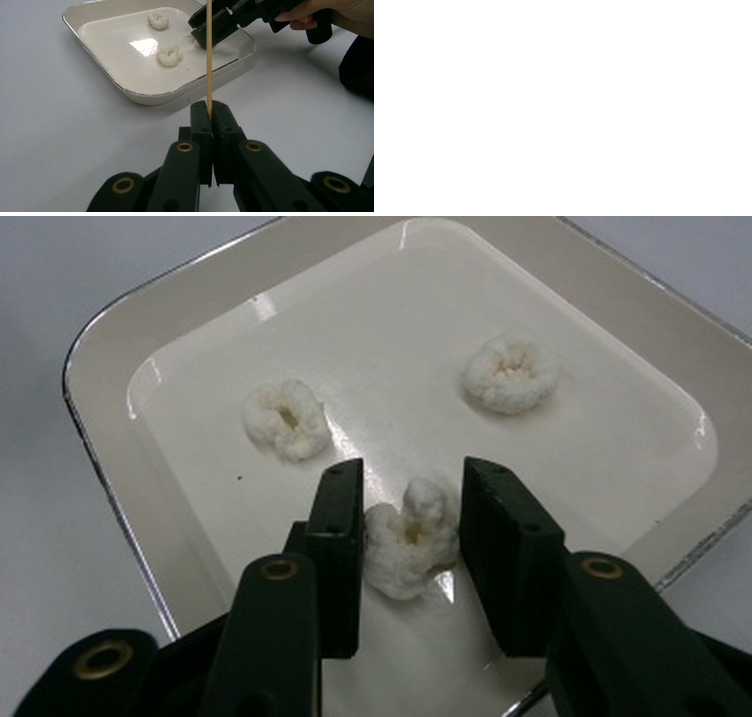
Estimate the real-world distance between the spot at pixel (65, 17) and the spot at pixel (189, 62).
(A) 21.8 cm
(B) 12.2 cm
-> (B)
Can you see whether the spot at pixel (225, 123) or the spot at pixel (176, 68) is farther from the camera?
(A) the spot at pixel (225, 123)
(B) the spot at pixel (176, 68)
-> (B)
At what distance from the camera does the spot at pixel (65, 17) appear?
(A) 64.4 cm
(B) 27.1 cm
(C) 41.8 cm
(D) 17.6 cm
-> (D)
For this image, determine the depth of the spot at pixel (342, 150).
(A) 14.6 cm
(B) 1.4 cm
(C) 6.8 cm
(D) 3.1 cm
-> (A)
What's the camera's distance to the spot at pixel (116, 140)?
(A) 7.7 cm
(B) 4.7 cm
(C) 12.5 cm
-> (C)
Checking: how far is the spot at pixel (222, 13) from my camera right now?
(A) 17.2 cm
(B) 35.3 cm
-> (A)
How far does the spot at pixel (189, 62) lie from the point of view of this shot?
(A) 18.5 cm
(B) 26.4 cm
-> (A)
